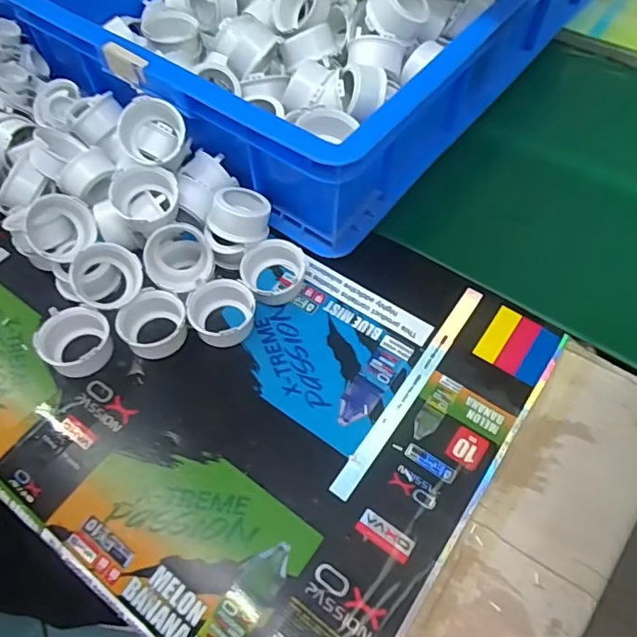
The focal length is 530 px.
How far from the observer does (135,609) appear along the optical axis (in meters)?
0.322

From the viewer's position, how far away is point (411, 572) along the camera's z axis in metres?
0.339

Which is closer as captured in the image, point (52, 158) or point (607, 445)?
point (607, 445)

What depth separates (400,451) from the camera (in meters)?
0.383

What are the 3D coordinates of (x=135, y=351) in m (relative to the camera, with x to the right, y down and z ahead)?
(-0.148, 0.027, 0.415)

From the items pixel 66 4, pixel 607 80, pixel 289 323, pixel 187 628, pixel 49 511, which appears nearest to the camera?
pixel 187 628

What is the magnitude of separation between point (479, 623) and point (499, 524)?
0.202 feet

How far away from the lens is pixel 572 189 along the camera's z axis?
26.02 inches

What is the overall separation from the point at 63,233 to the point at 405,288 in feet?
0.979

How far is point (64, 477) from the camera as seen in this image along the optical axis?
36.3 cm

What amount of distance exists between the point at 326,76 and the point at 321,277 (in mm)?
166

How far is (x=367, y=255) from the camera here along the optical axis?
46.8cm

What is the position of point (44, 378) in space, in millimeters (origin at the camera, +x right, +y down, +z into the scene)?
(-216, 48, 404)

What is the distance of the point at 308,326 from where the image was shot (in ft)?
1.440

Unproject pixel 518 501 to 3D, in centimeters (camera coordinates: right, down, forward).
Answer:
(13.5, 12.6, 36.5)

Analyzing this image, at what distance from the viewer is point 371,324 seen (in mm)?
436

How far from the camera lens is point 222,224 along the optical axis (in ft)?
1.448

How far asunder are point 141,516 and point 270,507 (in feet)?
0.285

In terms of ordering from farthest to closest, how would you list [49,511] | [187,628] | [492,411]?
[492,411] > [49,511] > [187,628]

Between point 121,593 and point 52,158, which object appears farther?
point 52,158

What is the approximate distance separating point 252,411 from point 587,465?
0.240 metres

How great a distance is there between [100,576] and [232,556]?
0.086 meters

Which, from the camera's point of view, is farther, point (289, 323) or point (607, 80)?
point (607, 80)
